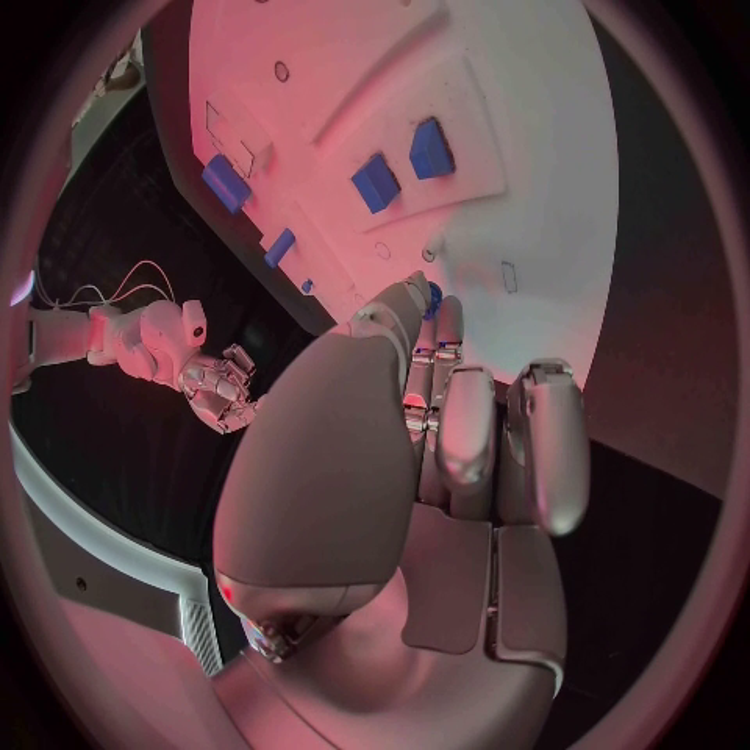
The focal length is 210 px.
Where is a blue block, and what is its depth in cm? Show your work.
Location: (375, 183)
Endpoints: (366, 166), (388, 203)
Apparent span = √((388 - 366)² + (203 - 166)²) = 43 px
Real span ≈ 2.1 cm
Depth = focal length × real span / apparent span = 210 × 2.1 / 43 = 10.3 cm
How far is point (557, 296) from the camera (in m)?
0.097
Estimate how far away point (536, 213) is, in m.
0.074
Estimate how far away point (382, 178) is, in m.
0.097
